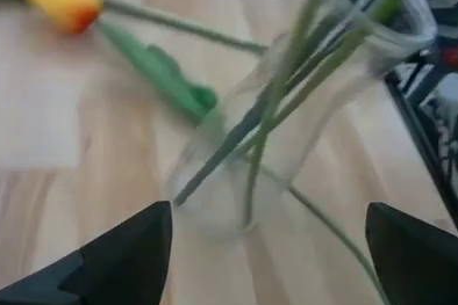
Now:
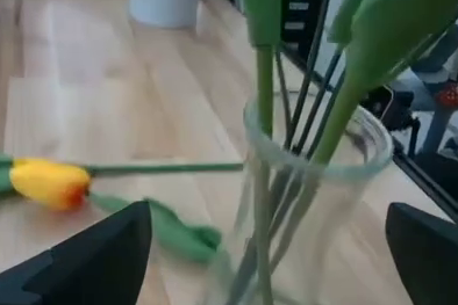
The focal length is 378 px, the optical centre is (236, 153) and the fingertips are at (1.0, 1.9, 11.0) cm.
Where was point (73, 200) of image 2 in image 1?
[83, 22]
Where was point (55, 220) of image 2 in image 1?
[56, 38]
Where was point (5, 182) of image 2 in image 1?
out of view
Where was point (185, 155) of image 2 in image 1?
[198, 19]
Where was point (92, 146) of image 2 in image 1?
out of view
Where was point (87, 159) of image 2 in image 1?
out of view
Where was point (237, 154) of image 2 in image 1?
[249, 35]
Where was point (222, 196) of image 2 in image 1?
[226, 68]
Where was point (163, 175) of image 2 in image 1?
[173, 30]
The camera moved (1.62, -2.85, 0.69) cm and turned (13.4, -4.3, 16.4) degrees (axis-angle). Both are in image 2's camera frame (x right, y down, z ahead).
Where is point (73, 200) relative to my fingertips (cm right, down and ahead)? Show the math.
Same point in image 1: (83, 22)
Lens distortion: small
Corrected for the turn = (83, 22) rotated by (-13.4, 4.3, -16.4) degrees = (104, 157)
Disparity in y = 157 - 200 = -43 px
Pixels from centre = 157 - 153 = 4 px
Depth = (focal length * move down - pixels from centre * move ahead) / disparity = (378 * (-2.85) - 4 * 0.69) / (-43) = (-1077.3 - 2.76) / (-43) = -1080.06 / (-43) = 25.1 cm
Right of the camera = (x - centre x) * depth / focal length = (73 - 236) * 25.1 / 378 = -10.8 cm
Down from the camera = (y - centre y) * depth / focal length = (200 - 153) * 25.1 / 378 = 3.1 cm
Offset = (right, down, depth) - fingertips = (-10.8, 3.1, 25.1) - (1.0, 1.9, 11.0) = (-11.8, 1.2, 14.1) cm
Between the fingers? no
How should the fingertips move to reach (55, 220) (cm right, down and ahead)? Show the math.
Same point in image 1: (56, 38)
Lens distortion: small
Corrected for the turn = (56, 38) rotated by (-13.4, 4.3, -16.4) degrees = (82, 178)
Disparity in y = 178 - 220 = -42 px
Pixels from centre = 178 - 153 = 25 px
Depth = (focal length * move down - pixels from centre * move ahead) / disparity = (378 * (-2.85) - 25 * 0.69) / (-42) = (-1077.3 - 17.25) / (-42) = -1094.55 / (-42) = 26.1 cm
Right of the camera ≈ -12.7 cm
Down from the camera ≈ 4.7 cm
Offset = (right, down, depth) - fingertips = (-12.7, 4.7, 26.1) - (1.0, 1.9, 11.0) = (-13.7, 2.8, 15.1) cm
Between the fingers? no
